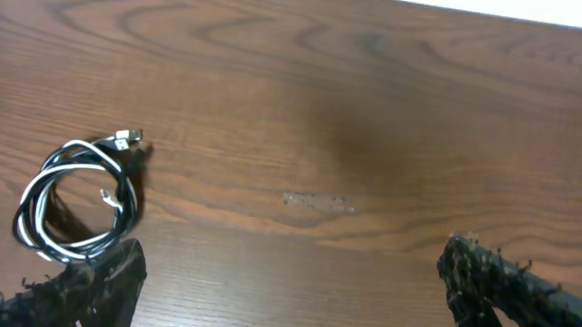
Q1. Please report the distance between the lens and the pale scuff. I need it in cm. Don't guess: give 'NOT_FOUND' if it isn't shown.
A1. 34 centimeters

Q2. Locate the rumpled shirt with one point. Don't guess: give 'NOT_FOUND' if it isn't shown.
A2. NOT_FOUND

